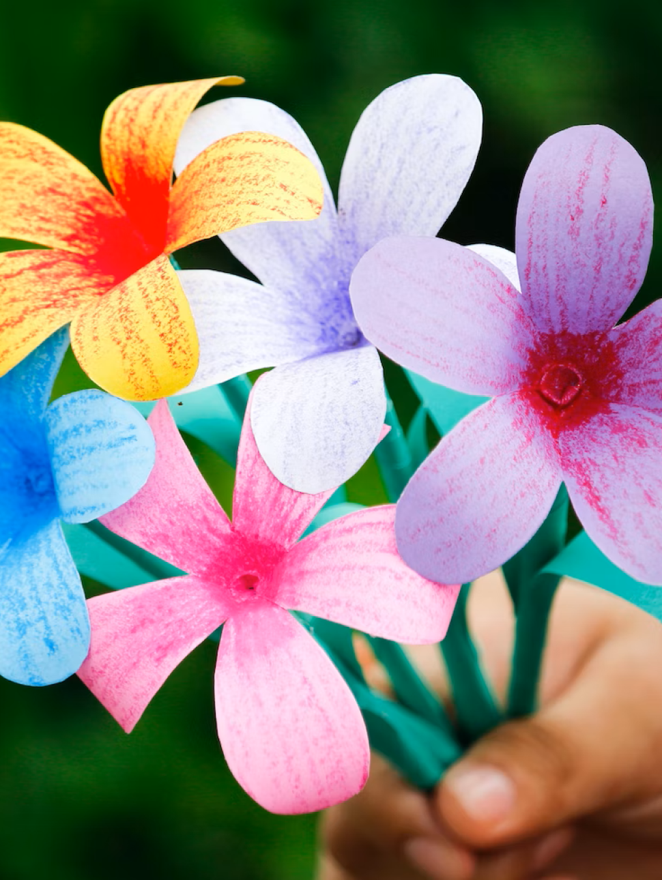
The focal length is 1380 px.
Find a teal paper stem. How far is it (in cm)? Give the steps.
Pixel: (468, 677)
Edge pixels: (463, 585), (479, 738)
Apparent size = √((479 - 463)² + (738 - 585)²) = 154 px
True size ≈ 3.9 cm
Distance = focal length · true size / apparent size = 1380 · 3.9 / 154 = 34.9 cm
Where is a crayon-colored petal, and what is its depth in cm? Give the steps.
Pixel: (273, 240)
Edge pixels: (220, 101), (325, 321)
Apparent size = √((325 - 220)² + (321 - 101)²) = 244 px
True size ≈ 5.2 cm
Distance = focal length · true size / apparent size = 1380 · 5.2 / 244 = 29.4 cm
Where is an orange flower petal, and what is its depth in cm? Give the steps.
Pixel: (149, 147)
Edge pixels: (133, 221), (166, 84)
Apparent size = √((166 - 133)² + (221 - 84)²) = 141 px
True size ≈ 3.0 cm
Distance = focal length · true size / apparent size = 1380 · 3.0 / 141 = 29.4 cm
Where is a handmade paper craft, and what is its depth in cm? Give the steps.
Pixel: (254, 604)
Edge pixels: (152, 415), (364, 780)
Apparent size = √((364 - 152)² + (780 - 415)²) = 422 px
True size ≈ 8.3 cm
Distance = focal length · true size / apparent size = 1380 · 8.3 / 422 = 27.1 cm
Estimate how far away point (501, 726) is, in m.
0.367
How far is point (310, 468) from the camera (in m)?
0.260
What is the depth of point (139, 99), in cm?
29.6
